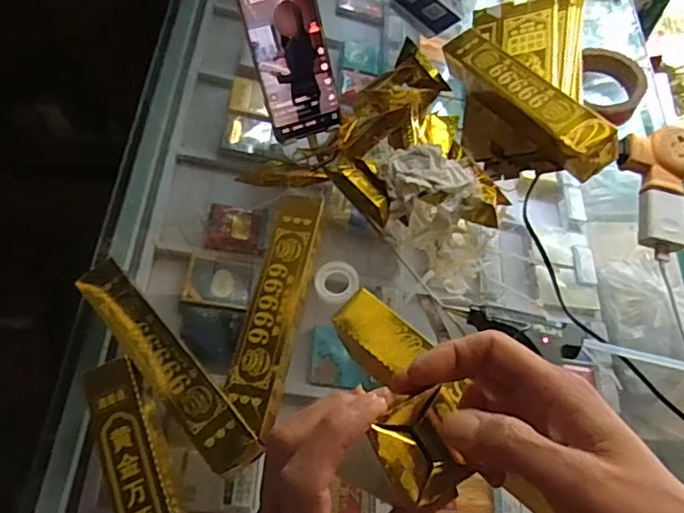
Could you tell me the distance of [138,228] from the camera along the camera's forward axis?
59.8cm

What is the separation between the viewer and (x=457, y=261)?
0.544m

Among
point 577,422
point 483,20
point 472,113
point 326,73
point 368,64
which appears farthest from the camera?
point 368,64

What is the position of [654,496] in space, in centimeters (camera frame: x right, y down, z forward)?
(11.9, 9.1, 21.2)

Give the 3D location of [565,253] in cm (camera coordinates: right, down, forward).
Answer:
(30.1, -0.4, 75.5)

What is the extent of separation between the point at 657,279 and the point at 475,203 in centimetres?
34.2

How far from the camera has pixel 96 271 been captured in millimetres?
518

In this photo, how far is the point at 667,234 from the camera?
1.751 ft

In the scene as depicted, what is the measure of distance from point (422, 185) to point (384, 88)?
0.158m

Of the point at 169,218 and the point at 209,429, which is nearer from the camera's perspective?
the point at 209,429

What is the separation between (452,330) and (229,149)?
1.135 ft

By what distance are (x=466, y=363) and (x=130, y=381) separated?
318 mm

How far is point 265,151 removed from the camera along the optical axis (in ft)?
2.231

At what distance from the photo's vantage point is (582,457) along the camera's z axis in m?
0.217

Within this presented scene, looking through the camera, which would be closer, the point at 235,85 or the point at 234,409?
the point at 234,409

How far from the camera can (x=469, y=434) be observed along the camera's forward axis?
0.236 m

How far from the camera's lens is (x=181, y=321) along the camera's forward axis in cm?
57.7

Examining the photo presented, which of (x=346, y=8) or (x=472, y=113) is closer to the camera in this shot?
(x=472, y=113)

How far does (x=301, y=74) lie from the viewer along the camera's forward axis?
0.553m

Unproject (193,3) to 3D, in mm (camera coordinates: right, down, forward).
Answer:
(-202, -342, 754)

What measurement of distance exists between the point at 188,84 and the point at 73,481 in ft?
1.524

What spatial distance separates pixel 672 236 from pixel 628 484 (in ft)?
1.296

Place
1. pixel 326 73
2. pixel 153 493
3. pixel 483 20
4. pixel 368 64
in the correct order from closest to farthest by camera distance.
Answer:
pixel 153 493 → pixel 326 73 → pixel 483 20 → pixel 368 64
